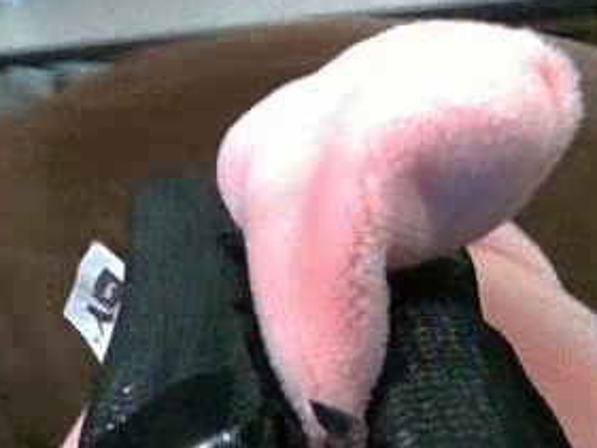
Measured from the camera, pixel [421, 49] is 2.6 inches away.
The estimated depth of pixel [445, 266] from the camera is 2.9 inches.
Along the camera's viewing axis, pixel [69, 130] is 29.2 inches out.
